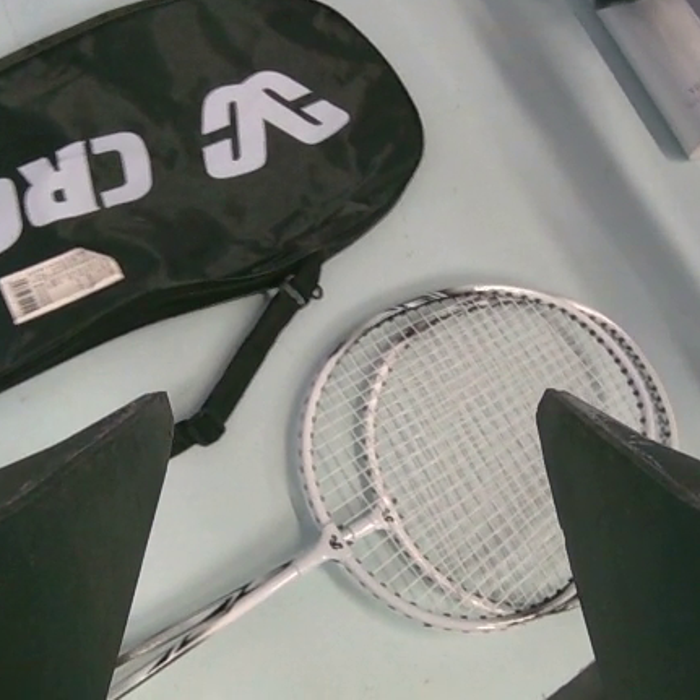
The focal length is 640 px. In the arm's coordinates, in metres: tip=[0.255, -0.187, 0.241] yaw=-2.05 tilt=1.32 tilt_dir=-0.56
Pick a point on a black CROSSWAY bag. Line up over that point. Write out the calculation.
Black CROSSWAY bag: pixel (80, 213)
Where the gripper would land: (237, 513)
Offset right in the image ~ -0.108 m
Offset up in the image ~ 0.166 m
Image right, in the arm's axes = (cos(yaw), sin(yaw)) = (cos(-2.05), sin(-2.05)) = (-0.461, -0.887)
Image up, in the arm's axes = (-sin(yaw), cos(yaw)) = (0.887, -0.461)
Move = offset right * image right + offset up * image up = -0.108 * (-0.461, -0.887) + 0.166 * (0.887, -0.461) = (0.197, 0.019) m
Target = tip + move = (0.255, -0.187) + (0.197, 0.019) = (0.452, -0.168) m
Length of the move = sqrt(0.197**2 + 0.019**2) = 0.198 m
Lined up before moving (within 0.02 m)? 0.198 >= 0.02, so no
